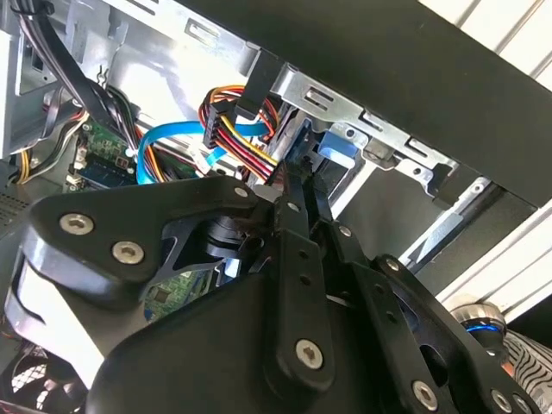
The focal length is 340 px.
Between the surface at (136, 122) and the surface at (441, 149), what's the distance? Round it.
My estimate is 27 cm.
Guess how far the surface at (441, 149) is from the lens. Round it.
13 cm from the camera.
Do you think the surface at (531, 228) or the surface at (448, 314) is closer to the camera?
Should be the surface at (448, 314).
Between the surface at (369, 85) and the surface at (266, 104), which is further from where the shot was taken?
The surface at (266, 104) is farther.
